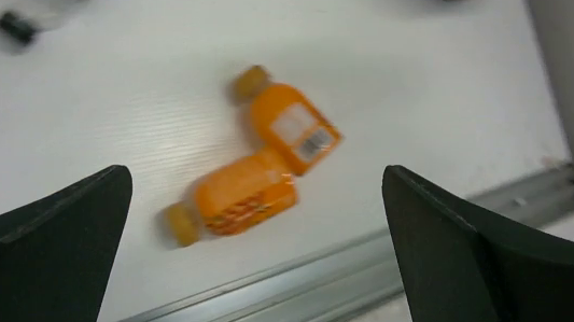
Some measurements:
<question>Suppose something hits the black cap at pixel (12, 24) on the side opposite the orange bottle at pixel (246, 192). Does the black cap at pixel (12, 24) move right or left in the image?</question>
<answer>right</answer>
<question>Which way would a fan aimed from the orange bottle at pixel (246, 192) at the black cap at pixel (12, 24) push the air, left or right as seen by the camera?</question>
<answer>left</answer>
